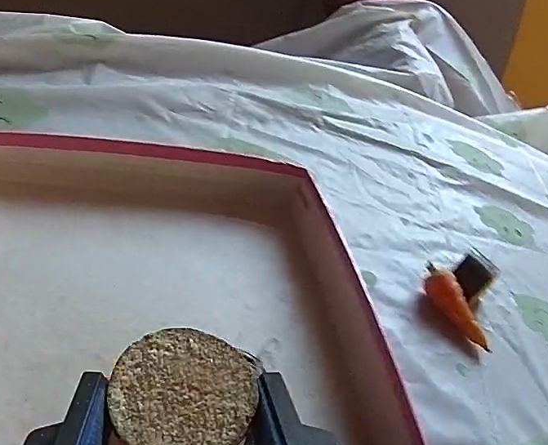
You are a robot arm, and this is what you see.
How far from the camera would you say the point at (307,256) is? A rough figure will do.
28cm
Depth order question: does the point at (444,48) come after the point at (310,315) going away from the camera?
yep
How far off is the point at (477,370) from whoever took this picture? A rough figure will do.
26cm
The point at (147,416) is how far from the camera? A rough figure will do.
10cm
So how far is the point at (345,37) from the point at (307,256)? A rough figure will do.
58cm
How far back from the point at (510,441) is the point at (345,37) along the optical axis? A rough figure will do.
52cm
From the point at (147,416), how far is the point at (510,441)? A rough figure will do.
22cm
